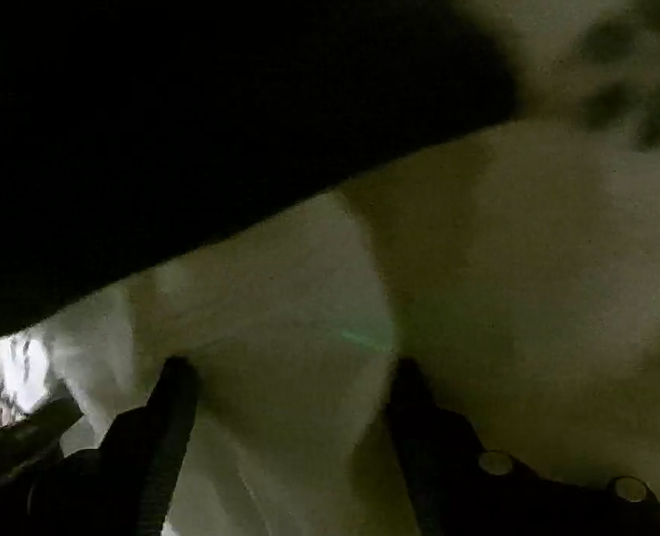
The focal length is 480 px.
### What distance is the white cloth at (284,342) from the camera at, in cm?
Somewhere near 11.0 cm.

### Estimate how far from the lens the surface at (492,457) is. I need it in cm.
It's roughly 7.7 cm from the lens.

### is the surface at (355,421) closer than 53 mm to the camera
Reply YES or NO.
NO

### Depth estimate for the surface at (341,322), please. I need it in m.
Roughly 0.105 m.

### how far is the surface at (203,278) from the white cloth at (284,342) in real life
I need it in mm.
It comes to 27 mm.

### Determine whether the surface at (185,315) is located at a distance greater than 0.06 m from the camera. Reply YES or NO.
YES

